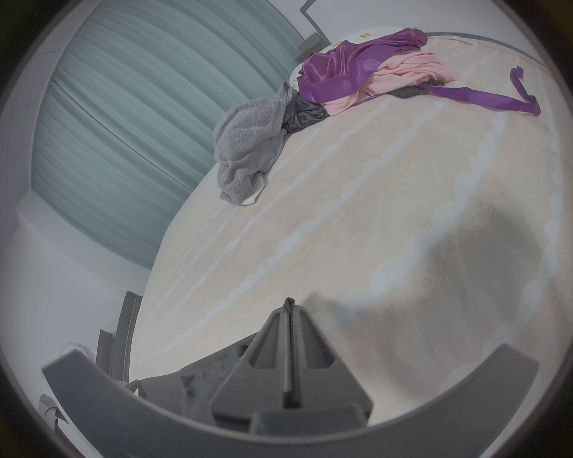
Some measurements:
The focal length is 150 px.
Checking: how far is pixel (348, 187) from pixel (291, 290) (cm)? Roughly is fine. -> Roughly 10 cm in a straight line.
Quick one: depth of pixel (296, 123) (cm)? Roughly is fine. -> About 27 cm.
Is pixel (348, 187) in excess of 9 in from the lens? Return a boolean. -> false
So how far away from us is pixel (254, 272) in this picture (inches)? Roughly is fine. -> Looks like 6 in.
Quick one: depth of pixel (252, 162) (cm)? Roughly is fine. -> The depth is 25 cm.
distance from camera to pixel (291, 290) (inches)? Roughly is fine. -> I'd say 5 in.
